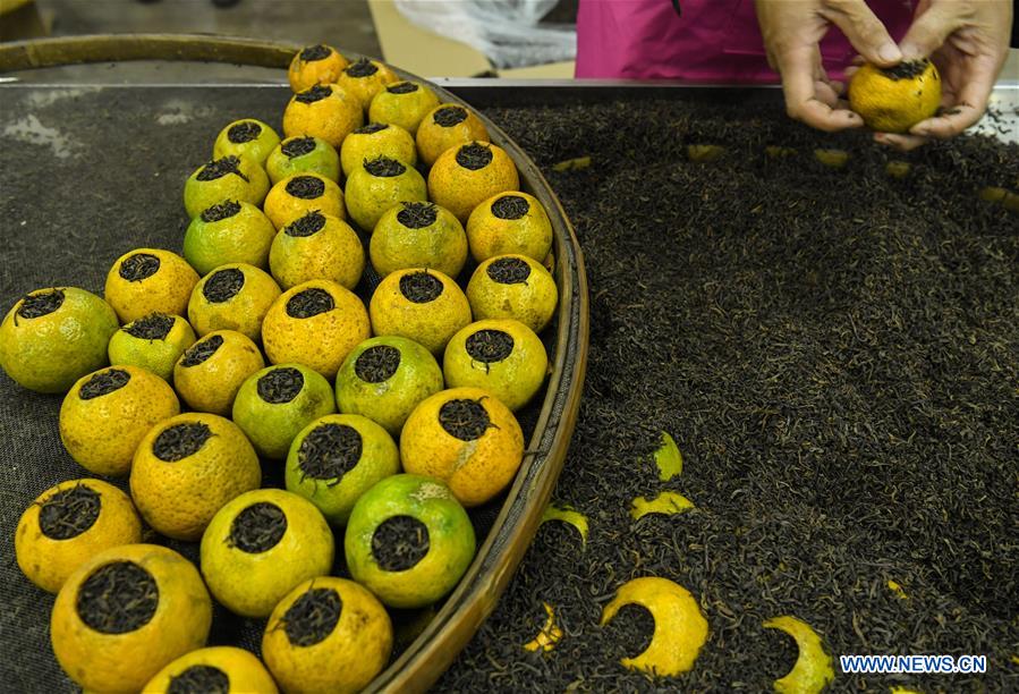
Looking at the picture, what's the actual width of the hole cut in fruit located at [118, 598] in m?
~0.025 meters.
